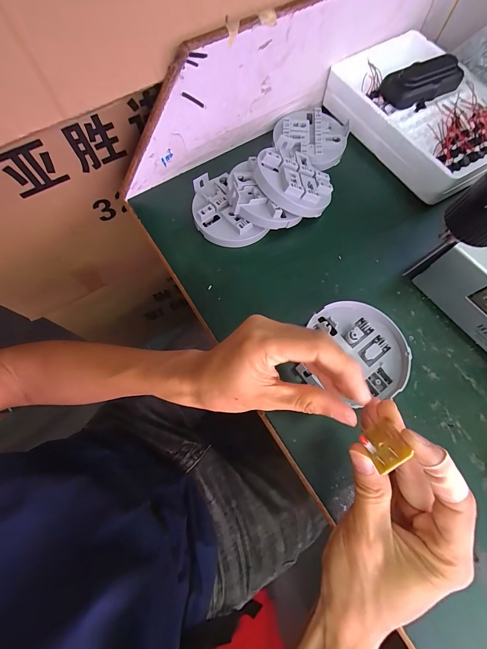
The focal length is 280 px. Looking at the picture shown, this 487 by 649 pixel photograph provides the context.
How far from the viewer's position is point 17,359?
288 mm

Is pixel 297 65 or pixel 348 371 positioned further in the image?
pixel 297 65

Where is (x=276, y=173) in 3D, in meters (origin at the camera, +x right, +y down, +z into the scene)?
(0.039, -0.183, 0.323)

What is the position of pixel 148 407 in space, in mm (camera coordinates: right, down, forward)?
(-162, 136, 481)

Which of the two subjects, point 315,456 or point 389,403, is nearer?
point 389,403

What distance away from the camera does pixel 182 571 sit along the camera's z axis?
37.4cm

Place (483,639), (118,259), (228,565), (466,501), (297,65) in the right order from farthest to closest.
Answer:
(118,259) → (228,565) → (297,65) → (483,639) → (466,501)

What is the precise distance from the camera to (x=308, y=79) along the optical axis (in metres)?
0.36

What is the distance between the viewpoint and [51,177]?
35.0cm

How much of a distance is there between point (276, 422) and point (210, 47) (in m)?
0.39

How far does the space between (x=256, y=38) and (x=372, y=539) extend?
45.4cm

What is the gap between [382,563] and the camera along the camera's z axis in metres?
0.18

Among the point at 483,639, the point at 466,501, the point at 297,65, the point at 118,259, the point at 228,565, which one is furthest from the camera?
the point at 118,259

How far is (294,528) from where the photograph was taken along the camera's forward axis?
0.46 metres

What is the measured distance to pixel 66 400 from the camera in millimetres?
307

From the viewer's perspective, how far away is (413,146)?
13.01 inches

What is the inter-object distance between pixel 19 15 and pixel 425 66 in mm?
438

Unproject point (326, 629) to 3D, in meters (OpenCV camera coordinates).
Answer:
(0.054, 0.199, 0.201)

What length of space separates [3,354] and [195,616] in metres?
0.39

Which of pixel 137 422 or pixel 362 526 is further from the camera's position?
pixel 137 422

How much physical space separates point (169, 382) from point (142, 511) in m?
0.19

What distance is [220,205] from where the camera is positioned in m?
0.34

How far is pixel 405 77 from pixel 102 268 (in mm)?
562
